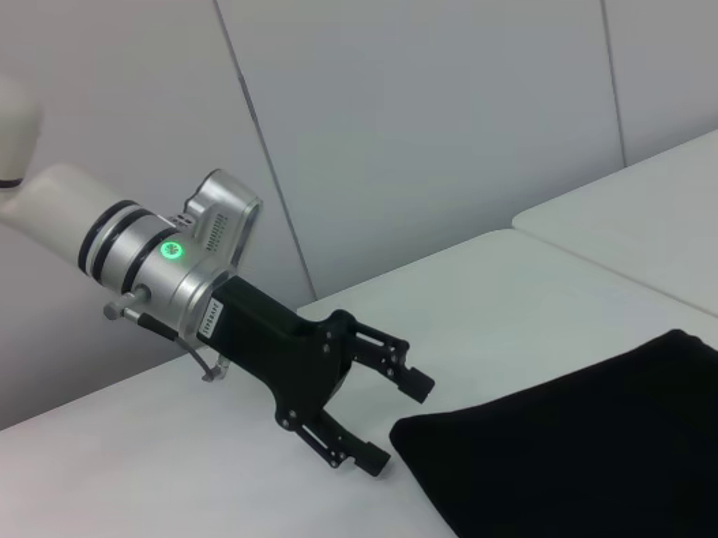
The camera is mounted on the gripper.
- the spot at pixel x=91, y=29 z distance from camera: 76 cm.
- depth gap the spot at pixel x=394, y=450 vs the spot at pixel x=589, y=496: 10 cm.
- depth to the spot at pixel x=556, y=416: 54 cm.
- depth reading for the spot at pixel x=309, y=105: 84 cm.
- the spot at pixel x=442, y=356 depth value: 66 cm.
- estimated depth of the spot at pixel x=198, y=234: 54 cm.
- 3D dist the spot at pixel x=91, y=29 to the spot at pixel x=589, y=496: 59 cm.
